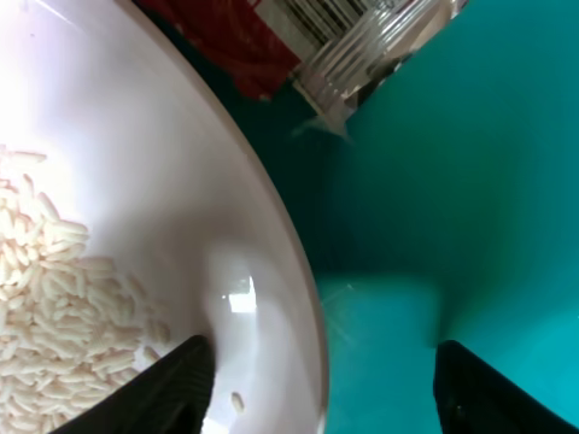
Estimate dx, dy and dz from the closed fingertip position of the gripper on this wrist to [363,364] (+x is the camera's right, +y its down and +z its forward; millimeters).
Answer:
(12, 6, 9)

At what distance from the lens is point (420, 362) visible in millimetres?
104

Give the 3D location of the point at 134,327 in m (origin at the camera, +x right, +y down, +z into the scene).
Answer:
(-0.036, 0.026, 0.094)

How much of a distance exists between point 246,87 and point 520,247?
73mm

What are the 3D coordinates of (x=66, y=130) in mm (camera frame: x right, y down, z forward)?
(-43, -17, 80)

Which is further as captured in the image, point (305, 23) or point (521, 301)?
point (521, 301)

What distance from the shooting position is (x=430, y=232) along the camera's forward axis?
0.089m

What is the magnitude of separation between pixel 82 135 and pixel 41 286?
0.112 ft

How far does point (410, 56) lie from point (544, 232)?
2.10 inches

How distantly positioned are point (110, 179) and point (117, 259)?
0.018 m

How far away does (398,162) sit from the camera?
8.2cm

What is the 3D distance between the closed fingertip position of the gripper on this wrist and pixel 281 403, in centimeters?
1.6

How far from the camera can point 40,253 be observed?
86 millimetres

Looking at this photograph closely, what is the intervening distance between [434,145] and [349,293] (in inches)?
1.59

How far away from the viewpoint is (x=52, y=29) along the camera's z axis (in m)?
0.072

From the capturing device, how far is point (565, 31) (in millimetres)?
72

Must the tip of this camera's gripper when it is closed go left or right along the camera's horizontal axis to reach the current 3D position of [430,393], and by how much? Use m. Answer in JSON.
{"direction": "right", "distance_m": 0.032}

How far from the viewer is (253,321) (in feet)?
0.301

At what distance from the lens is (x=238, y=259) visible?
0.280 feet

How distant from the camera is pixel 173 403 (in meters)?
0.076

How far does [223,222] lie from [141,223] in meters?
0.018

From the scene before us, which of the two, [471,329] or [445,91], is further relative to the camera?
[471,329]

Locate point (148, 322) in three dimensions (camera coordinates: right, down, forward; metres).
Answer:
(-0.032, 0.025, 0.094)
